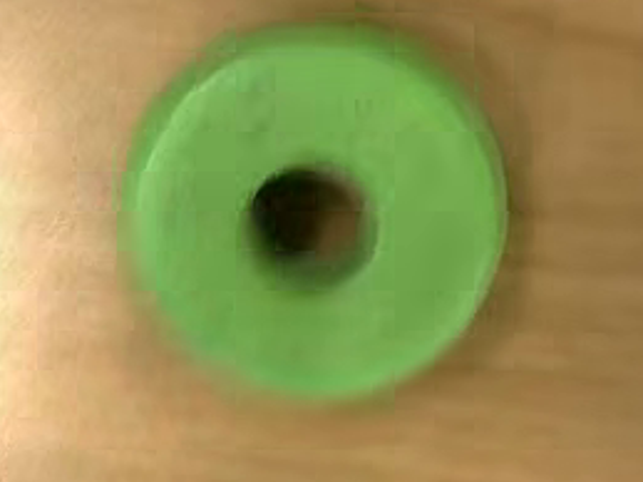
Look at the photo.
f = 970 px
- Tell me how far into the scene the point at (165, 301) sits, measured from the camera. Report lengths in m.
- 0.127 m
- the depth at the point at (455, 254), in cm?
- 12.6 cm
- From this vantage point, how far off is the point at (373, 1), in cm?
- 13.8 cm
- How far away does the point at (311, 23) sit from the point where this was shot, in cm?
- 13.8 cm
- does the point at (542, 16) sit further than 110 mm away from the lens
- yes
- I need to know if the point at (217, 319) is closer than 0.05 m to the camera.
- no
